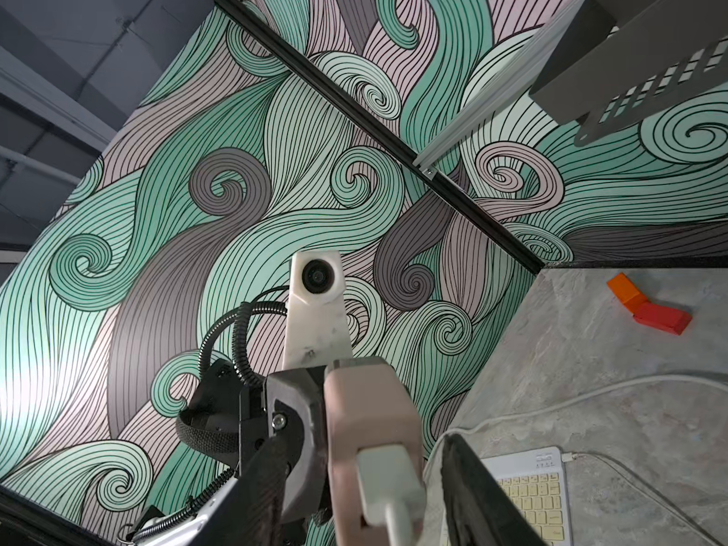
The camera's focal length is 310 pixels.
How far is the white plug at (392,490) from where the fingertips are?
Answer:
~0.8 inches
